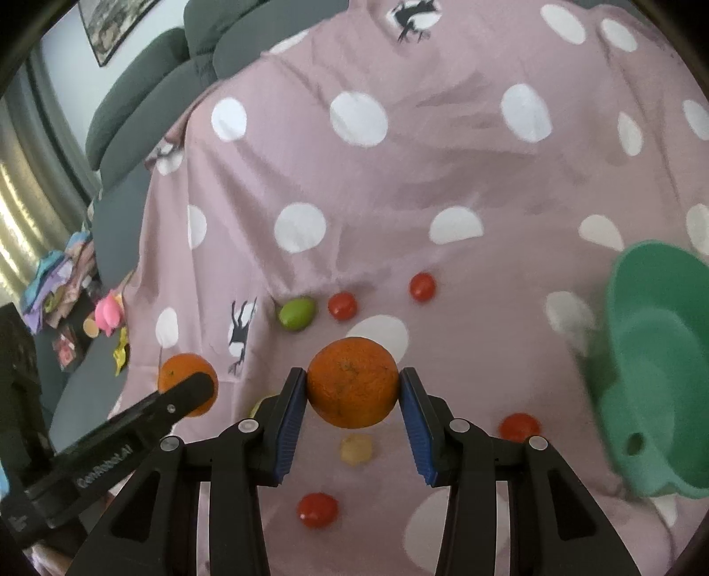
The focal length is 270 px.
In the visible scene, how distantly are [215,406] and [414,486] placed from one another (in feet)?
0.773

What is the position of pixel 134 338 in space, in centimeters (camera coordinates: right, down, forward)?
(-41.0, 6.5, 38.9)

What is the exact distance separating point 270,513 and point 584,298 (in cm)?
33.1

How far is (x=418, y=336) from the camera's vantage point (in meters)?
0.251

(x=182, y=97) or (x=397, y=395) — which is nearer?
(x=397, y=395)

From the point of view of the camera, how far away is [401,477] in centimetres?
16.8

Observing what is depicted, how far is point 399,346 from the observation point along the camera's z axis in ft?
0.823

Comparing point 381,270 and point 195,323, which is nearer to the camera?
point 381,270

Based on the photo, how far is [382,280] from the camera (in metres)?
0.295

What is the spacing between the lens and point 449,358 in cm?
22.3

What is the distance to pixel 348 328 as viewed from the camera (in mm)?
289

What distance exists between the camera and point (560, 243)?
0.253 metres

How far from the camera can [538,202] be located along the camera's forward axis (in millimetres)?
268

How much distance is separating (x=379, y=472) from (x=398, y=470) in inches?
0.59

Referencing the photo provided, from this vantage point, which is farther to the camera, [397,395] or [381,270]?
[381,270]

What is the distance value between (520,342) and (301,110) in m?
0.341

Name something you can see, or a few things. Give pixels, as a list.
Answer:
- grey sofa (146, 80)

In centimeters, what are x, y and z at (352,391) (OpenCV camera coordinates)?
(0.0, 3.4, 10.1)
